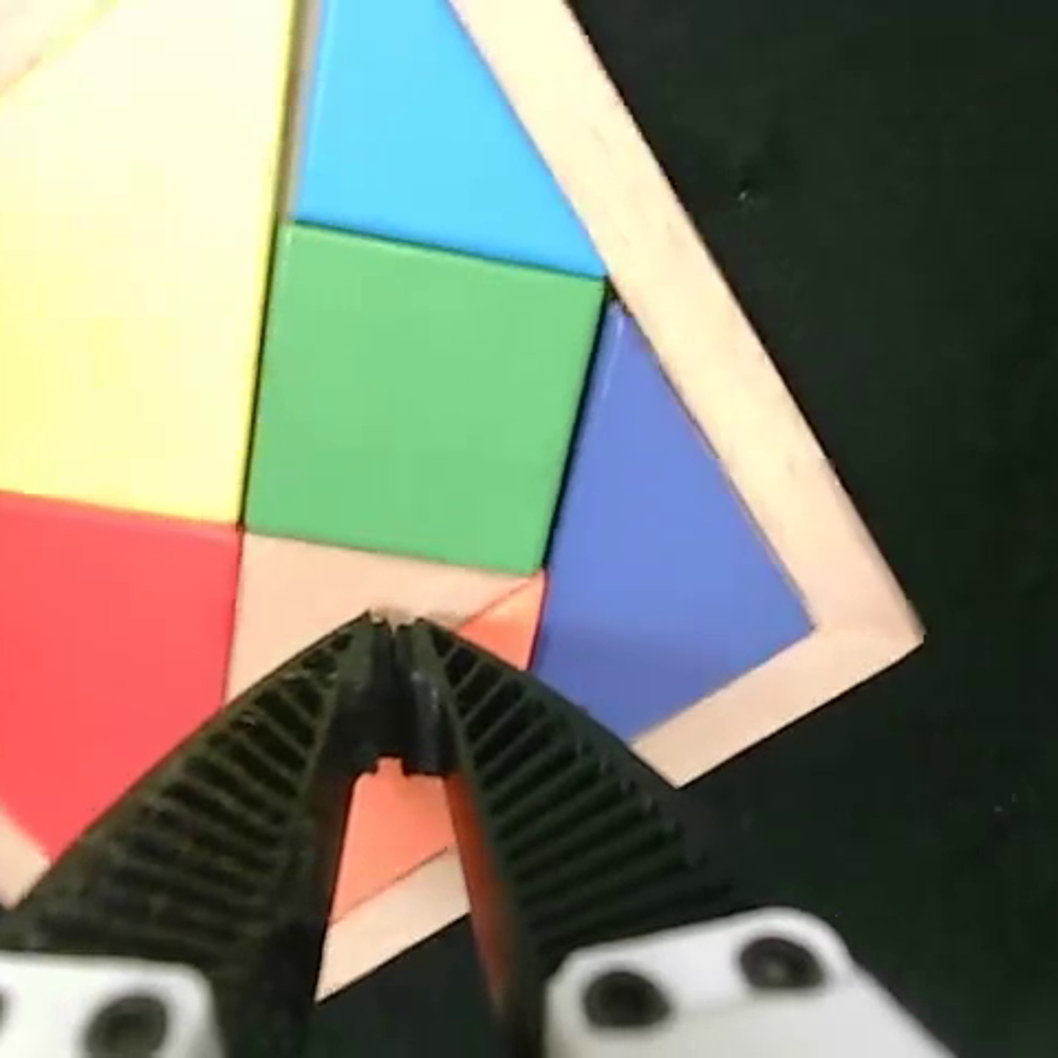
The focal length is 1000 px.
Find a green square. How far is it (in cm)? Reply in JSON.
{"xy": [417, 395], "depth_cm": 11.5}
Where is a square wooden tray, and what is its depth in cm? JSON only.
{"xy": [752, 441], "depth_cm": 11.8}
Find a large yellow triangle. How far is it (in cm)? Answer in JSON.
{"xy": [42, 287], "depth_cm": 11.2}
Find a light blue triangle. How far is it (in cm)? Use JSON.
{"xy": [417, 144], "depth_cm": 10.8}
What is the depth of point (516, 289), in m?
0.112
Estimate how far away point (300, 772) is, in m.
0.101
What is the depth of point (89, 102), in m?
0.106
